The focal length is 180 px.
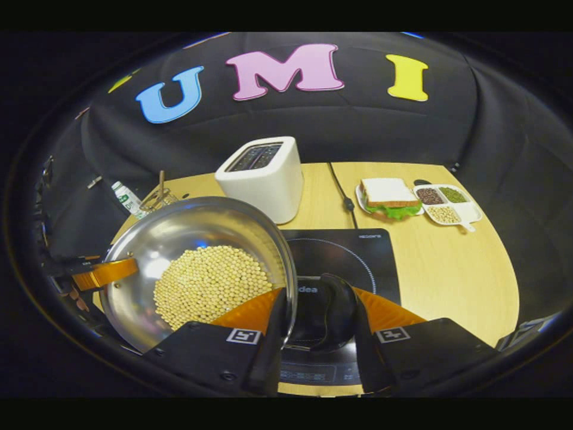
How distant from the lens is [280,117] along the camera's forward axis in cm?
56.0

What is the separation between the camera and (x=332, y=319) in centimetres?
9.3

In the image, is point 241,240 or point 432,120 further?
point 432,120

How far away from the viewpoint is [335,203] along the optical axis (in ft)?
1.237

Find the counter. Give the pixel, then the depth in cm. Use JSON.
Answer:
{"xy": [452, 269], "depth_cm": 19.6}

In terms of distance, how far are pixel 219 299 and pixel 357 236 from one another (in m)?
0.224

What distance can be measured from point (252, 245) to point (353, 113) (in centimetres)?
59.4

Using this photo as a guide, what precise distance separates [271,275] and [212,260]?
0.089m

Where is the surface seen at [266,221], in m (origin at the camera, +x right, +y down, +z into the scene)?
(-0.019, 0.007, 0.172)

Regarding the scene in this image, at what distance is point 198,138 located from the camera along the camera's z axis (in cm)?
67.3

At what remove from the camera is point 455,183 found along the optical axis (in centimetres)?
35.8

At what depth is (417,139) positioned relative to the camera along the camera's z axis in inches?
19.66

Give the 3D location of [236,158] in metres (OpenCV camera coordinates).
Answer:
(-0.101, -0.124, 0.324)

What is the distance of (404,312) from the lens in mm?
73

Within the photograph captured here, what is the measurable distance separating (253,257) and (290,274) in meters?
0.088

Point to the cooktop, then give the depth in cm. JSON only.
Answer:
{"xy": [350, 257], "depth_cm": 24.0}

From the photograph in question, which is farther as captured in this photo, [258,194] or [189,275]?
[258,194]

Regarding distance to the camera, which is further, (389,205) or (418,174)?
(418,174)

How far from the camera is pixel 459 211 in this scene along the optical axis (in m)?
0.268
